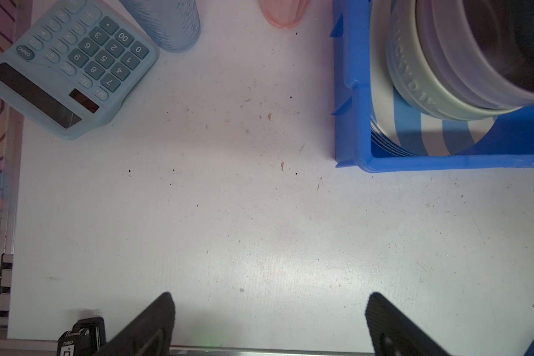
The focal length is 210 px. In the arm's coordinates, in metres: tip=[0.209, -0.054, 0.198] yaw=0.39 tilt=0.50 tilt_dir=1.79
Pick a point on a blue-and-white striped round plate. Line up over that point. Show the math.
Blue-and-white striped round plate: pixel (425, 134)
Where the gripper would land: (255, 230)
Offset right in the image ≈ 0.203 m
Offset up in the image ≈ 0.112 m
Image right, in the arm's axes = (cos(yaw), sin(yaw)) = (cos(0.39), sin(0.39)) = (0.925, 0.380)
Image up, in the arm's axes = (-sin(yaw), cos(yaw)) = (-0.380, 0.925)
Move = offset right × image right + offset up × image up = 0.203 × (0.925, 0.380) + 0.112 × (-0.380, 0.925) = (0.145, 0.181) m
Goal = tip + move = (0.209, -0.054) + (0.145, 0.181) = (0.354, 0.127) m
Distance to move = √(0.145² + 0.181²) = 0.232 m
Lined up to begin with (within 0.02 m)? 0.232 ≥ 0.02, so no
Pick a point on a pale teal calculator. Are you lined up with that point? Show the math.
Pale teal calculator: pixel (65, 65)
Where the gripper would land: (255, 230)
Offset right in the image ≈ -0.218 m
Offset up in the image ≈ 0.183 m
Image right, in the arm's axes = (cos(yaw), sin(yaw)) = (cos(0.39), sin(0.39)) = (0.925, 0.380)
Image up, in the arm's axes = (-sin(yaw), cos(yaw)) = (-0.380, 0.925)
Move = offset right × image right + offset up × image up = -0.218 × (0.925, 0.380) + 0.183 × (-0.380, 0.925) = (-0.271, 0.086) m
Goal = tip + move = (0.209, -0.054) + (-0.271, 0.086) = (-0.062, 0.032) m
Distance to move = √((-0.271)² + 0.086²) = 0.284 m
Lined up (within 0.02 m)? 0.284 ≥ 0.02, so no
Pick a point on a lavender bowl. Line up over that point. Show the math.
Lavender bowl: pixel (450, 65)
Where the gripper would land: (255, 230)
Offset right in the image ≈ 0.145 m
Offset up in the image ≈ 0.138 m
Image right, in the arm's axes = (cos(yaw), sin(yaw)) = (cos(0.39), sin(0.39)) = (0.925, 0.380)
Image up, in the arm's axes = (-sin(yaw), cos(yaw)) = (-0.380, 0.925)
Move = offset right × image right + offset up × image up = 0.145 × (0.925, 0.380) + 0.138 × (-0.380, 0.925) = (0.082, 0.183) m
Goal = tip + move = (0.209, -0.054) + (0.082, 0.183) = (0.291, 0.129) m
Distance to move = √(0.082² + 0.183²) = 0.201 m
Lined up to begin with (within 0.02 m)? 0.201 ≥ 0.02, so no
